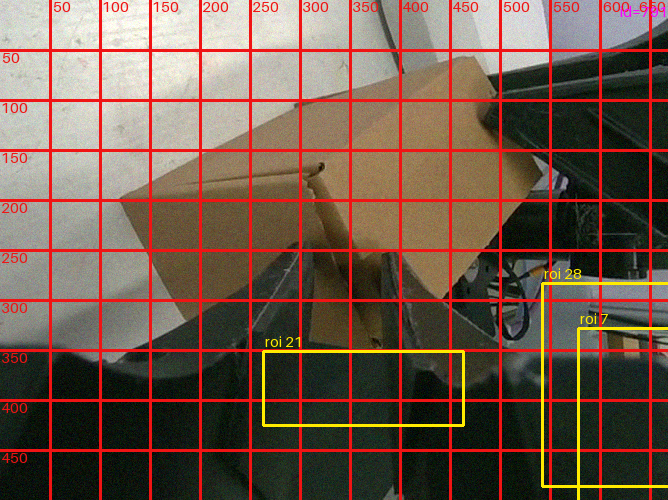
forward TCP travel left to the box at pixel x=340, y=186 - 1 centimeter
